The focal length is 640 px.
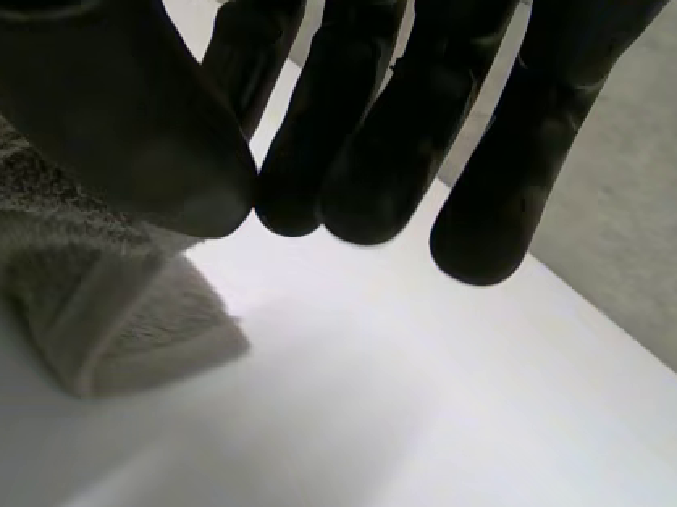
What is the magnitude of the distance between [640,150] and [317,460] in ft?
1.434

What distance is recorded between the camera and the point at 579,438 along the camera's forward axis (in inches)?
14.68

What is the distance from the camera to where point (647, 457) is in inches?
15.83

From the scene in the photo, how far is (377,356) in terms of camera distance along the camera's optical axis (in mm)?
319

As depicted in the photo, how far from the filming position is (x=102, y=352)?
0.713 feet

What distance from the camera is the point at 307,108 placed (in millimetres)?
141

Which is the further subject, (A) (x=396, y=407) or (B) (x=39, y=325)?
(A) (x=396, y=407)

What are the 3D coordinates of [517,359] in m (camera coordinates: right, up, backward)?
(0.112, -0.067, -0.408)

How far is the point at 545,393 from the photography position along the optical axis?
39.4 cm

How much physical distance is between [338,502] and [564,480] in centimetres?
15.3

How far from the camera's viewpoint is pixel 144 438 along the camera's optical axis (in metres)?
0.206

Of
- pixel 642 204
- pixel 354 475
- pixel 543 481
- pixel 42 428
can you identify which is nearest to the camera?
pixel 42 428

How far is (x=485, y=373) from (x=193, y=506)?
0.217 meters

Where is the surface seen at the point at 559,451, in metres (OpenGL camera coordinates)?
(0.119, -0.107, -0.349)

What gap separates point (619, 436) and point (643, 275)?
8.25 inches

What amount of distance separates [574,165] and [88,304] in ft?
1.562

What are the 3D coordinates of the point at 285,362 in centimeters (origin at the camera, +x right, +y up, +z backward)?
(-2.3, -4.8, -27.6)

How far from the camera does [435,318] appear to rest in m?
0.387

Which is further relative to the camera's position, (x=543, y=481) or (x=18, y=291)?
(x=543, y=481)

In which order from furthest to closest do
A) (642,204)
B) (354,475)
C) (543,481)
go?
(642,204), (543,481), (354,475)

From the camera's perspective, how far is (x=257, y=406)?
0.246 m

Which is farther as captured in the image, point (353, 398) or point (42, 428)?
point (353, 398)
